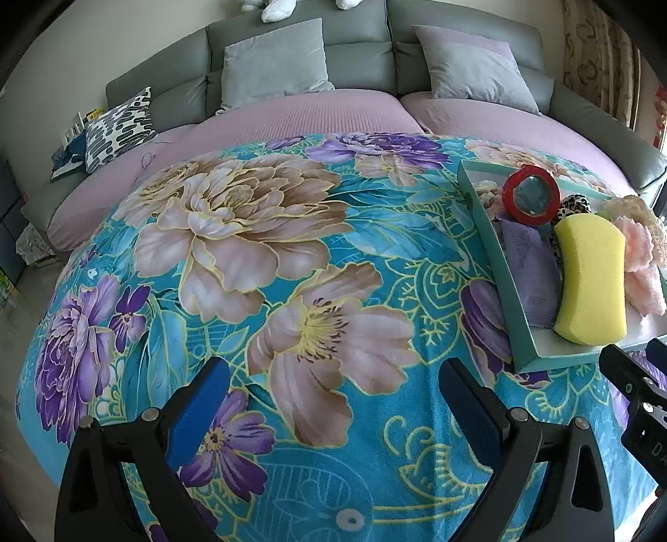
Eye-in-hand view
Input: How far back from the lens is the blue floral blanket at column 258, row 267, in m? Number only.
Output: 0.219
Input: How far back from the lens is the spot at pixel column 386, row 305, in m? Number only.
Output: 0.179
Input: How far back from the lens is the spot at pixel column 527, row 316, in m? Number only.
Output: 0.148
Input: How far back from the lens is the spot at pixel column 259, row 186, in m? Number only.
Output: 0.305
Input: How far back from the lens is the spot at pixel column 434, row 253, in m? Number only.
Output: 0.205
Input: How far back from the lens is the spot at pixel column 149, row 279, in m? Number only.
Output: 0.221
